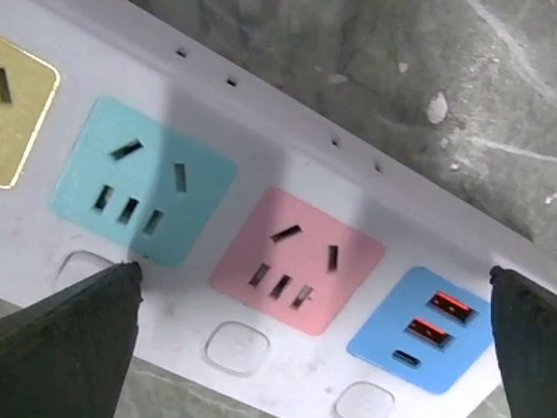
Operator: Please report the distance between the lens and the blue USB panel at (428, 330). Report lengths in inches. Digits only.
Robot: 6
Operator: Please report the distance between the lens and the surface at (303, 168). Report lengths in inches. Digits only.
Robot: 6
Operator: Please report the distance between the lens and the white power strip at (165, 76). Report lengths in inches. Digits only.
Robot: 5
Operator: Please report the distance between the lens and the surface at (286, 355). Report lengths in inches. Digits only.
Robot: 7
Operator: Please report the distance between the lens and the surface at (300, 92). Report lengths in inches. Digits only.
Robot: 6
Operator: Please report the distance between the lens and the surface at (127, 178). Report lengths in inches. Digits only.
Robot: 6
